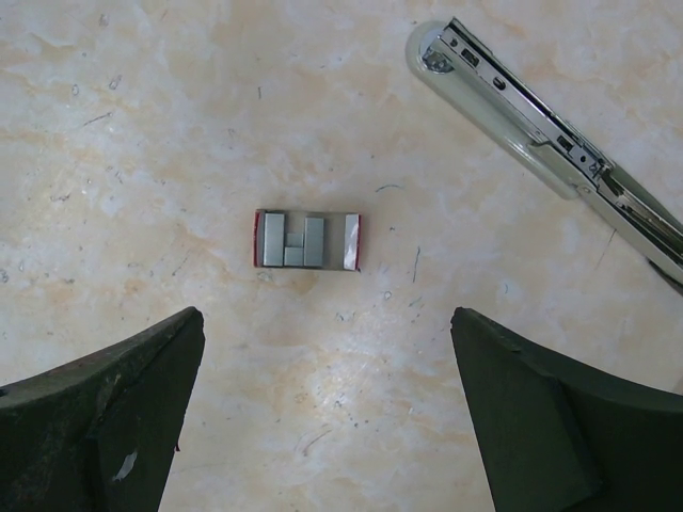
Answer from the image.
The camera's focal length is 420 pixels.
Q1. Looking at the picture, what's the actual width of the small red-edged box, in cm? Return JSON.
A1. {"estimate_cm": 3.8}

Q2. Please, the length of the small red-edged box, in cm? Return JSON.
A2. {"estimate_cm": 6.9}

